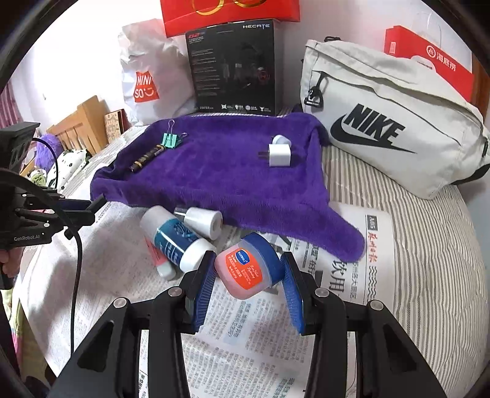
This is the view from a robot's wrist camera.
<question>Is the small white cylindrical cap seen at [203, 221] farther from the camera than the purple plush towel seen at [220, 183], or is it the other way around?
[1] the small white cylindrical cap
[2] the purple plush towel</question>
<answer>2</answer>
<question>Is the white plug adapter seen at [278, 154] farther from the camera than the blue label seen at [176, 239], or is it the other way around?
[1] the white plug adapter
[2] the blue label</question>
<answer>1</answer>
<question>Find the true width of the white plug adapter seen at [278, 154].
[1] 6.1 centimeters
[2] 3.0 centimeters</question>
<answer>2</answer>
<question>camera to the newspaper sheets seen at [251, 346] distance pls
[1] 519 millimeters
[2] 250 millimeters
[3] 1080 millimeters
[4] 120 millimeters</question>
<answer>4</answer>
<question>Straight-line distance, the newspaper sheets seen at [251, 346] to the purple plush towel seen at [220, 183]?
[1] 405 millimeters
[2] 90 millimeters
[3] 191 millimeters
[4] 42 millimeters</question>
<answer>3</answer>
